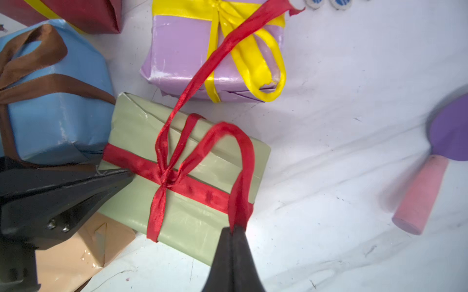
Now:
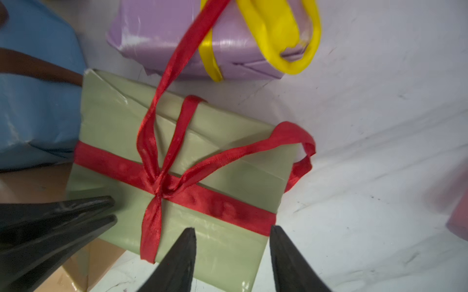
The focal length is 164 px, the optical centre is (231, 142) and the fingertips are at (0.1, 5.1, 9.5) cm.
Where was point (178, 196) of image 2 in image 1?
[179, 187]
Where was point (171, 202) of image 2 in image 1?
[173, 191]
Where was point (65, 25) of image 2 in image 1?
[99, 55]
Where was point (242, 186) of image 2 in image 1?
[228, 182]
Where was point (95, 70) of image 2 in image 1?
[126, 93]
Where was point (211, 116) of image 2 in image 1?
[207, 129]
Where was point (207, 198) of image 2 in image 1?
[202, 190]
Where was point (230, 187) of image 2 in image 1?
[219, 182]
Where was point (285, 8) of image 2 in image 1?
[262, 60]
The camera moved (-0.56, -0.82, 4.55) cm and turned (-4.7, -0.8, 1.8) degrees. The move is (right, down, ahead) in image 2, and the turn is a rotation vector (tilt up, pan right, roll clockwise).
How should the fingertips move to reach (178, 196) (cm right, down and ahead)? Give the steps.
Match in image 1: (179, 187)
Lens distortion: small
Without the rotation = (179, 187) rotated by (4.7, 0.8, -1.8) degrees = (184, 174)
Disparity in y = 174 - 196 = -22 px
Pixels from centre = 174 - 142 = 32 px
Depth = (focal length * move down - pixels from centre * move ahead) / disparity = (164 * (-0.82) - 32 * 4.55) / (-22) = (-134.48 - 145.6) / (-22) = -280.08 / (-22) = 12.7 cm
Right of the camera ~ -4.1 cm
Down from the camera ~ 3.9 cm
Offset = (right, down, depth) - fingertips = (-4.1, 3.9, 12.7) - (0.1, 5.1, 9.5) = (-4.2, -1.2, 3.2) cm
If I closed now, would that point be between the fingertips? no
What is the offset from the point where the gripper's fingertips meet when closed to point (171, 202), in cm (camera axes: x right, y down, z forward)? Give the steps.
Match in image 1: (173, 191)
Lens distortion: small
Without the rotation = (173, 191) rotated by (4.7, 0.8, -1.8) degrees = (178, 178)
Disparity in y = 178 - 202 = -24 px
Pixels from centre = 178 - 142 = 36 px
Depth = (focal length * move down - pixels from centre * move ahead) / disparity = (164 * (-0.82) - 36 * 4.55) / (-24) = (-134.48 - 163.8) / (-24) = -298.28 / (-24) = 12.4 cm
Right of the camera ~ -4.5 cm
Down from the camera ~ 4.2 cm
Offset = (right, down, depth) - fingertips = (-4.5, 4.2, 12.4) - (0.1, 5.1, 9.5) = (-4.6, -0.9, 2.9) cm
If I closed now, would that point be between the fingertips? no
